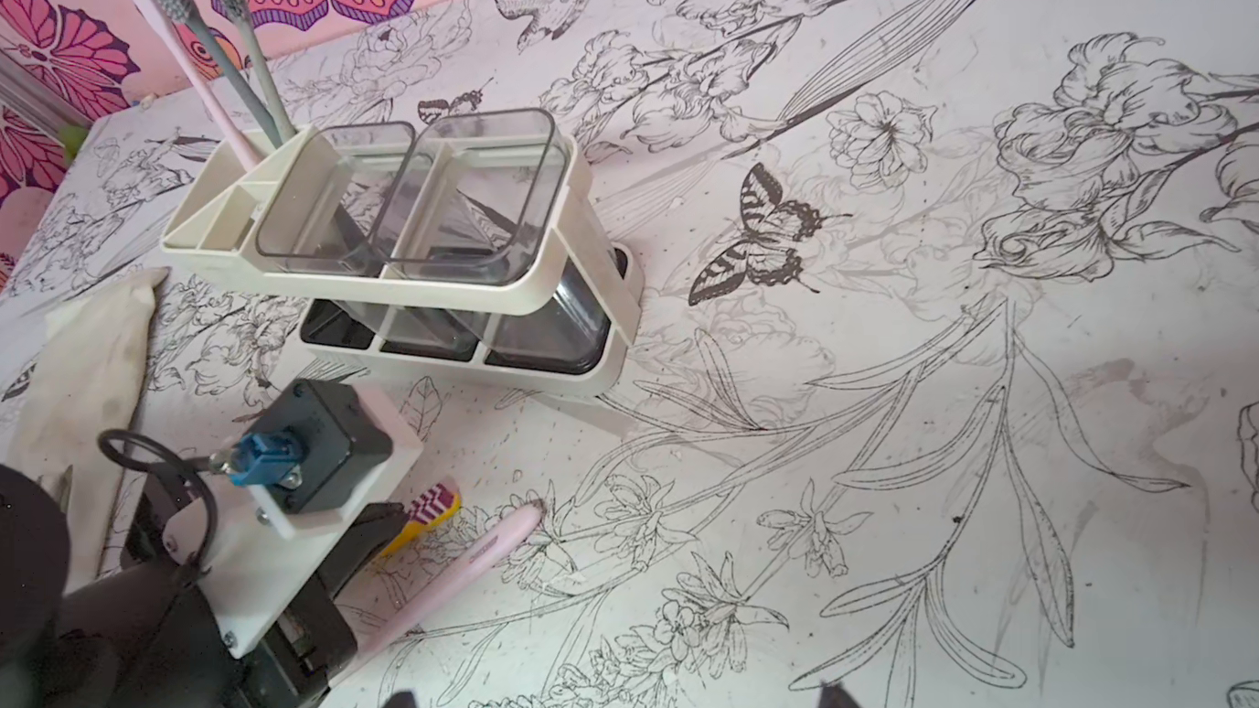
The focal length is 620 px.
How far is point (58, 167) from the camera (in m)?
0.746
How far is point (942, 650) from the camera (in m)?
0.233
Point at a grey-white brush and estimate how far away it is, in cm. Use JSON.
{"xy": [236, 11], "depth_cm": 28.7}
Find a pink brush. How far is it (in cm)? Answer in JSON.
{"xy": [510, 533], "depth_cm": 29.8}
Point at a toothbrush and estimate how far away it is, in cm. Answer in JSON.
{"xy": [248, 155], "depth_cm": 34.8}
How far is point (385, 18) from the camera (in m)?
0.614
